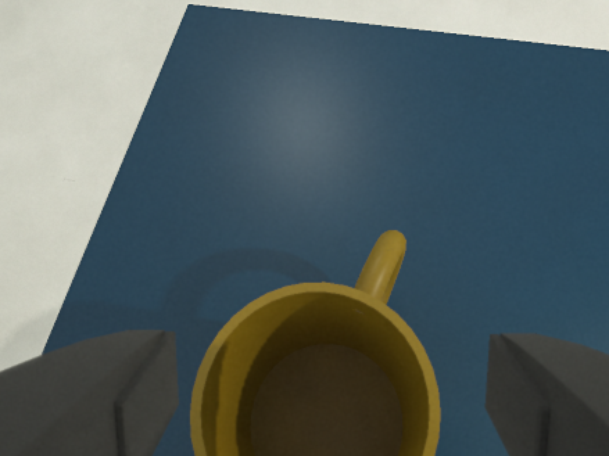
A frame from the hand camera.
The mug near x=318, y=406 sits 8.9 inches from the camera.
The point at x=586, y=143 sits 10.6 inches from the camera.
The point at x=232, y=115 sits 11.6 inches from the camera.
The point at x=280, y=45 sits 12.4 inches from the camera.
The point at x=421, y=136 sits 11.0 inches from the camera.
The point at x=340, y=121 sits 11.3 inches from the camera.
